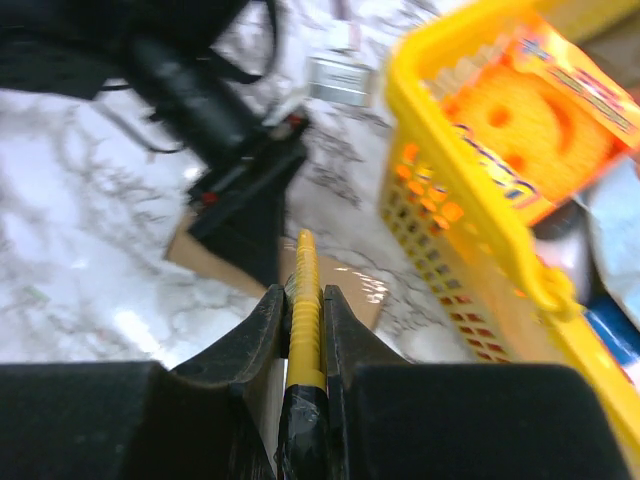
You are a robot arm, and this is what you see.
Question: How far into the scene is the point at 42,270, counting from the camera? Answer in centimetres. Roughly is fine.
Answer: It's roughly 40cm from the lens.

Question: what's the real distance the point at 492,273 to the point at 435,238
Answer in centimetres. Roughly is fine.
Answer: Close to 7cm.

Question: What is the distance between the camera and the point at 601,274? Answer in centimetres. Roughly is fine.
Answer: Approximately 29cm.

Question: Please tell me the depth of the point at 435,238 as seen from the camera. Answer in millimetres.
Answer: I'd estimate 303mm.

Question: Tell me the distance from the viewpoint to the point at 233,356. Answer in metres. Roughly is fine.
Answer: That's 0.08m.

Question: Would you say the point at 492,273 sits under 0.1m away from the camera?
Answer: No.

